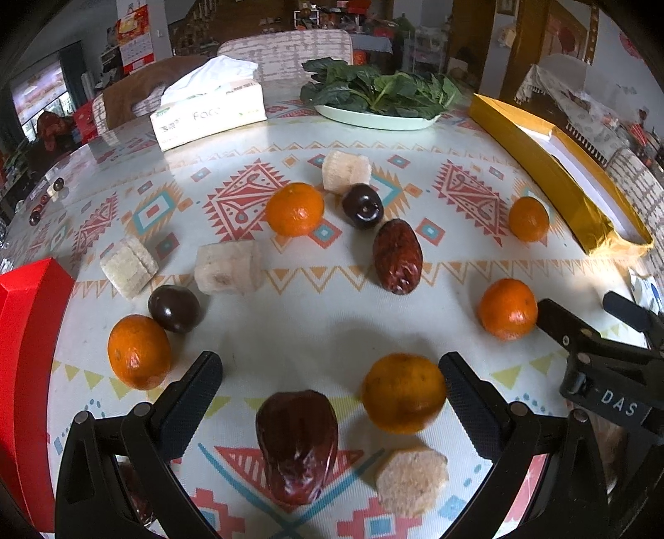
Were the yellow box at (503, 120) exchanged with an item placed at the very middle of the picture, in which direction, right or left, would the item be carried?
right
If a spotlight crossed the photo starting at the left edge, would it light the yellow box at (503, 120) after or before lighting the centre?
after
